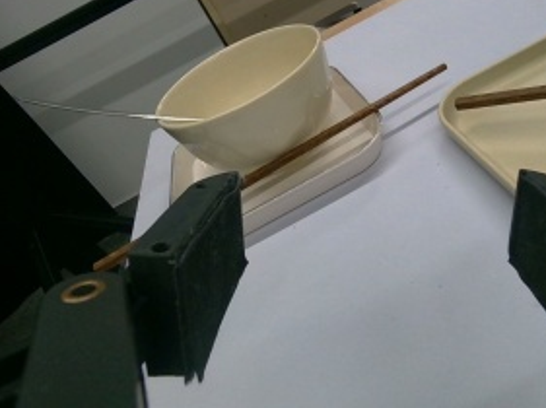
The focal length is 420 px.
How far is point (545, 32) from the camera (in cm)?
29.8
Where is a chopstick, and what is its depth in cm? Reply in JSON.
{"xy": [280, 160], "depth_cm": 25.9}
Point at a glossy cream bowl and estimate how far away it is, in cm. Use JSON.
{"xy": [261, 107], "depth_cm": 23.6}
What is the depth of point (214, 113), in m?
0.323
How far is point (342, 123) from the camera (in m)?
0.263
